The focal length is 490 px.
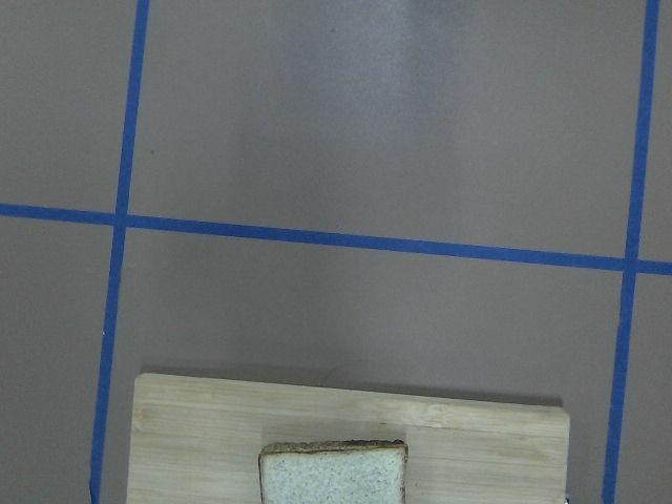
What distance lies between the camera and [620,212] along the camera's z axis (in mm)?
375

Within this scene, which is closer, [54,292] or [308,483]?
[308,483]

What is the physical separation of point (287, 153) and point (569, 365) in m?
0.28

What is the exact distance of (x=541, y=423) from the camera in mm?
363

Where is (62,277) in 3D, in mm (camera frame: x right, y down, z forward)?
(-224, 22, 395)

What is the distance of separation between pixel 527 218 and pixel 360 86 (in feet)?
0.55

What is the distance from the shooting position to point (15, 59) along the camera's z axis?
39.8cm

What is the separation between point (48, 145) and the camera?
39.6 centimetres

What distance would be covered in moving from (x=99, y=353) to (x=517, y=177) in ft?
1.19

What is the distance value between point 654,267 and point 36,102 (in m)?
0.51

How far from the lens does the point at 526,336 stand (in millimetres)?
378

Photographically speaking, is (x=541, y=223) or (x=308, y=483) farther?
(x=541, y=223)

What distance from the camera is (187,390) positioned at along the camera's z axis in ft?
1.23

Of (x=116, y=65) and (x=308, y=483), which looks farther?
(x=116, y=65)

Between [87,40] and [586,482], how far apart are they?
1.740ft

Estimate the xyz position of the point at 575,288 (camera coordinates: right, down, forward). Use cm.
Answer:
(18.5, 2.9, 37.6)

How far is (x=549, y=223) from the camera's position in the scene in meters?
0.38

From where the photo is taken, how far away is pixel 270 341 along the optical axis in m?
0.39

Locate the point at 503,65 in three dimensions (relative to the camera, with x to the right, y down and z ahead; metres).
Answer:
(0.130, -0.145, 0.380)

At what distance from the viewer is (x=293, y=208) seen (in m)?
0.39

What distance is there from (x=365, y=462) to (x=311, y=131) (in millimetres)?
255
